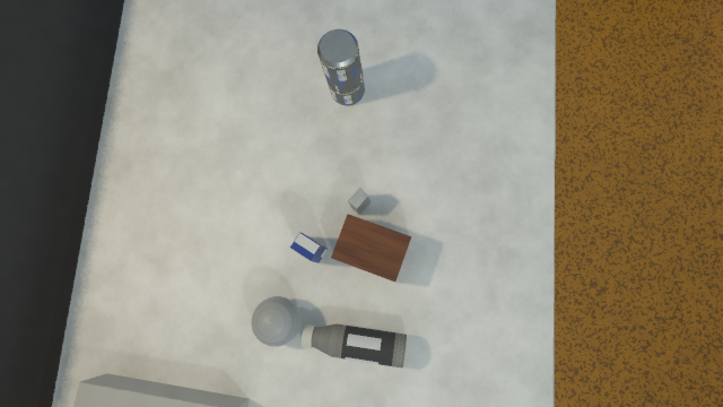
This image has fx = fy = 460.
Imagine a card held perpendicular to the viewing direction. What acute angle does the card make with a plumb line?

around 79 degrees

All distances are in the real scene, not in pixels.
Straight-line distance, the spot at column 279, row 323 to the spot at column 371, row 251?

around 15.1 centimetres

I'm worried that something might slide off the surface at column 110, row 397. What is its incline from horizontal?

around 0 degrees

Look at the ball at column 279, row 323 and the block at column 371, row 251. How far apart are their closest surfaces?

around 8.1 centimetres

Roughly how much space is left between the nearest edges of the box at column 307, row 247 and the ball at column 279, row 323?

around 6.1 centimetres

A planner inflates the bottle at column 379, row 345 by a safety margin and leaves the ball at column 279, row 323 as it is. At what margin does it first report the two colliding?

around 0.6 centimetres

